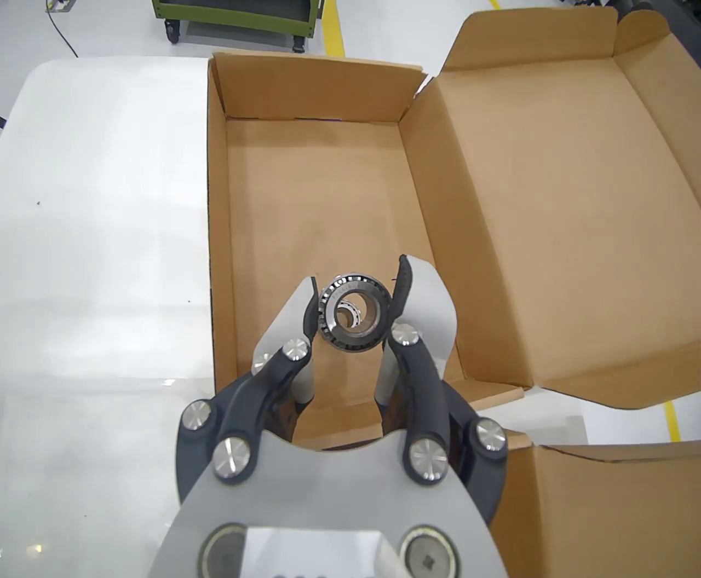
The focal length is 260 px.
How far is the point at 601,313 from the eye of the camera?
18.5cm

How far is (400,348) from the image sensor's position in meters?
0.08

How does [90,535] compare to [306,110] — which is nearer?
[90,535]

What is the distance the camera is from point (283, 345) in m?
0.09

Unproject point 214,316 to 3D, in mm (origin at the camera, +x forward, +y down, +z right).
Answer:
(163, 24, -81)

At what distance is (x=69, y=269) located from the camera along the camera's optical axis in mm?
208

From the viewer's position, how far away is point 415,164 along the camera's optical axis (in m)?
0.29

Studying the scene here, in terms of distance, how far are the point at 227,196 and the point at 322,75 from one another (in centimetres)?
15.0

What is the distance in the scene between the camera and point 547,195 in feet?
0.70

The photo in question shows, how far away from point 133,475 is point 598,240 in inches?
15.73

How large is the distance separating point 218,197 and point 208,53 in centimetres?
129.9

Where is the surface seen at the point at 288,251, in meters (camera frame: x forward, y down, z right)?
(0.242, -0.024, -0.051)

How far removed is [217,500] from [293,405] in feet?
0.12

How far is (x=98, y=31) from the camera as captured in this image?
3.166 ft

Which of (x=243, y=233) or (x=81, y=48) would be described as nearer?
(x=243, y=233)

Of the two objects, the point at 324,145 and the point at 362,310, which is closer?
the point at 362,310

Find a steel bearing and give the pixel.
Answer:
[352,317]

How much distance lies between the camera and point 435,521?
0.05 m
